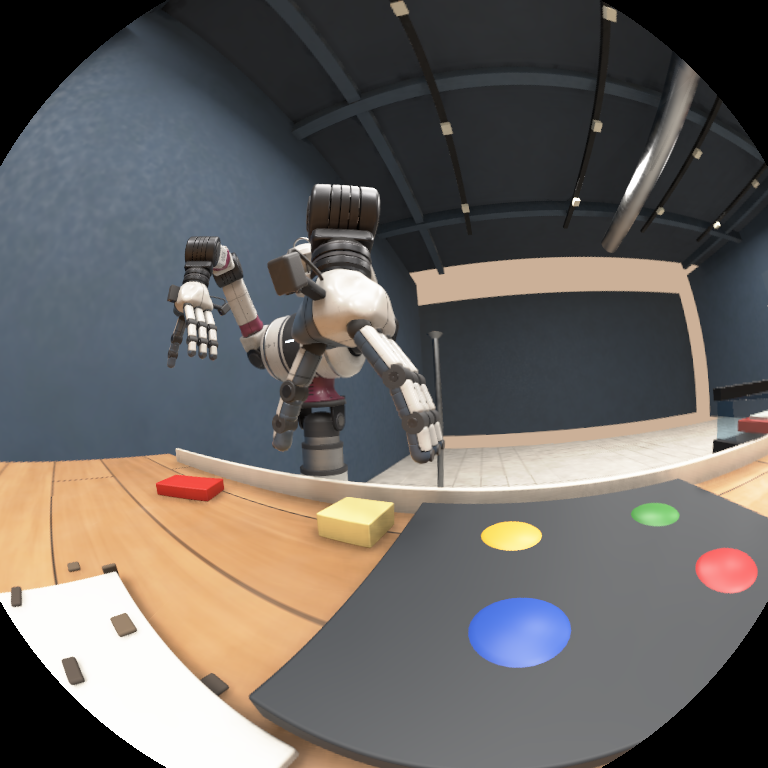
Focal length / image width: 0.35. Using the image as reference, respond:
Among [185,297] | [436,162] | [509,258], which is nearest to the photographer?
[185,297]

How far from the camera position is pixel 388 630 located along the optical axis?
75mm

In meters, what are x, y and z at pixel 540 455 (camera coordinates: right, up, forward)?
(2.651, -1.211, 3.858)

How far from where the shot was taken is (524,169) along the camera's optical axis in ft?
8.425

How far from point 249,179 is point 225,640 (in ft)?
8.323

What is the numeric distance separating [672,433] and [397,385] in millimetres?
6691

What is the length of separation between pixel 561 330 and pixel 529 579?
8.581 meters

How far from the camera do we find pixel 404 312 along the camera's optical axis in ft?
17.875

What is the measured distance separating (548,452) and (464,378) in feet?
13.128

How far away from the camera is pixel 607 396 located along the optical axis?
5.981m

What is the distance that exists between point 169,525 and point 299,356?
228 mm

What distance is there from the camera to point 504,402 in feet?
23.669

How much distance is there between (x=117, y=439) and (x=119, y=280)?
30.63 inches

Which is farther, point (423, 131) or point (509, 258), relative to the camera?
point (509, 258)

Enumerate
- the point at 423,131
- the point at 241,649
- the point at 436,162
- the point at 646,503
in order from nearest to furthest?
1. the point at 241,649
2. the point at 646,503
3. the point at 423,131
4. the point at 436,162

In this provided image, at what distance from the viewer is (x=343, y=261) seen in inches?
8.36

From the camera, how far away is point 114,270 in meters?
0.737

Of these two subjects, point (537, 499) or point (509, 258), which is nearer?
point (537, 499)

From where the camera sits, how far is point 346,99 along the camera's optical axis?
1.574 meters

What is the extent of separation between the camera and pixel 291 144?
6.362 feet

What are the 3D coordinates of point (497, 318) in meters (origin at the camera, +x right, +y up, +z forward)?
(3.452, 1.992, 7.423)

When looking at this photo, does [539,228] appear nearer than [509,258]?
Yes

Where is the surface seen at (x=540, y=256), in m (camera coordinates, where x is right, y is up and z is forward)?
(3.622, 2.951, 4.924)
